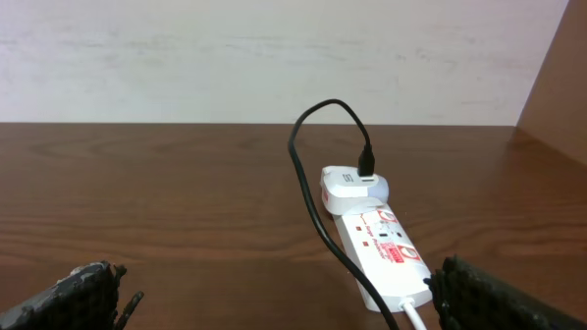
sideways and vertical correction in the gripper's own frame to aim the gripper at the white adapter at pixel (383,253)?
Shift 10.4 cm right and 11.8 cm down.
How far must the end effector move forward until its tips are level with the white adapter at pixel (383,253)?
Looks like 16.7 cm.
